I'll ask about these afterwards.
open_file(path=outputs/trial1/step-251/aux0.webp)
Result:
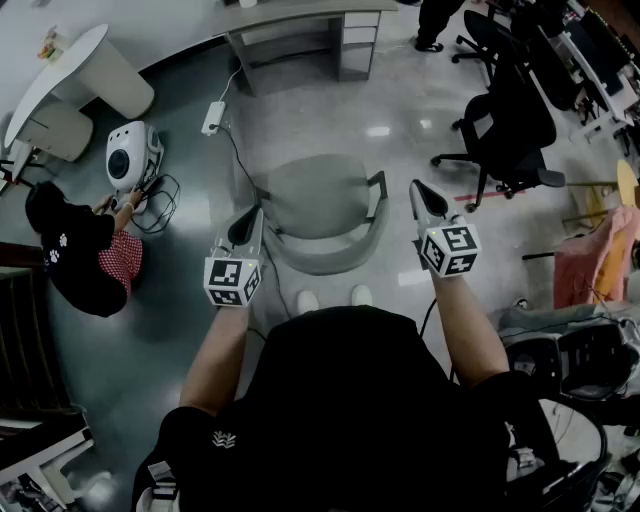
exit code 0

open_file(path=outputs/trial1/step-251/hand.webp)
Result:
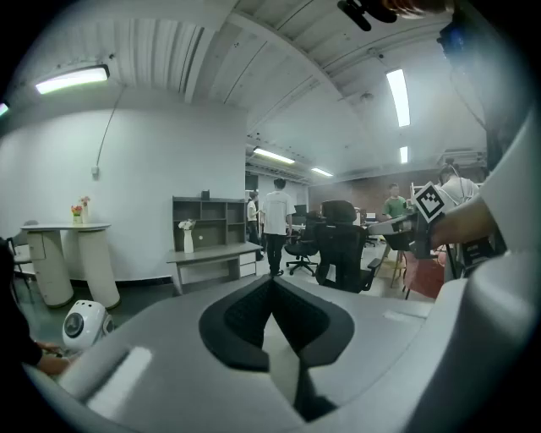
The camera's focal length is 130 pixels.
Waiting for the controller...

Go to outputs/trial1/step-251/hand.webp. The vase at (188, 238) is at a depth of 1.24 m.
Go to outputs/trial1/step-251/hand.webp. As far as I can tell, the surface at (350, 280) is 0.97 m from the camera.
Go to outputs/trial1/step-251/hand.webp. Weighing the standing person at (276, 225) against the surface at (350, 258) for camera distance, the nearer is the surface at (350, 258).
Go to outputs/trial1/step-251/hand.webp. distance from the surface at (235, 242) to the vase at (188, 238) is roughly 0.70 m
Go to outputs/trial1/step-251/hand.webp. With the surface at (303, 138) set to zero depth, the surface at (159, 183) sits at -1.80 m.
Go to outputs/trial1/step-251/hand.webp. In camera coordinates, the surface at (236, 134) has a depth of 1.88 m.
